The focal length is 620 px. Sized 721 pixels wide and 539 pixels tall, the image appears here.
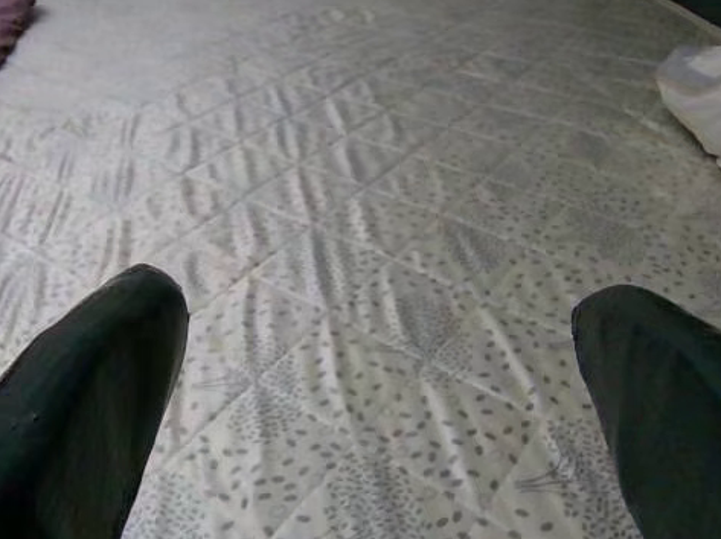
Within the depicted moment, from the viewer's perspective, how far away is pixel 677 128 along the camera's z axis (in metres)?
0.848

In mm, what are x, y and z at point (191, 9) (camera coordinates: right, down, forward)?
(-332, -511, 1198)

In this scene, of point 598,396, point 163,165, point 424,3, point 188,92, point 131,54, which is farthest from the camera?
point 424,3

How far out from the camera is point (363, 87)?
930 millimetres

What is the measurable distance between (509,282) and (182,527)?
36.1cm

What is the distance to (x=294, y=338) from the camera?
0.536 m

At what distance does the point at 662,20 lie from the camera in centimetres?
115.6

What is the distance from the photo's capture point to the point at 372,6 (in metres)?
1.211

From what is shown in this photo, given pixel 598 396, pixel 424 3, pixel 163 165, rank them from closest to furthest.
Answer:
1. pixel 598 396
2. pixel 163 165
3. pixel 424 3

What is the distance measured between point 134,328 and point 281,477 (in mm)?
383

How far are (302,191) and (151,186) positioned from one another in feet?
0.587

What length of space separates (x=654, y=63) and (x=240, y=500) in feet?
3.090

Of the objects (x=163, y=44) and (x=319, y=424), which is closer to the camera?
(x=319, y=424)

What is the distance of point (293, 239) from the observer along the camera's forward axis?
0.643 m

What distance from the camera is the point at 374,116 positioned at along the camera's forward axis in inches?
33.74

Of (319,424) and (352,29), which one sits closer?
(319,424)

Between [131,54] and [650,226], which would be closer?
[650,226]

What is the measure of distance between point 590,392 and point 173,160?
727 mm

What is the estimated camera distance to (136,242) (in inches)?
25.05

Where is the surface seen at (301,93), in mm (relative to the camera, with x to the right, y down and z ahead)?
(-88, -259, 909)

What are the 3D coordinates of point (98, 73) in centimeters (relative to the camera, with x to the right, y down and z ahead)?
(-41.8, -31.2, 96.3)

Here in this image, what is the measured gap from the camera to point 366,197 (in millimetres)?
705

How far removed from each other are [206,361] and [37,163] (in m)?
0.424
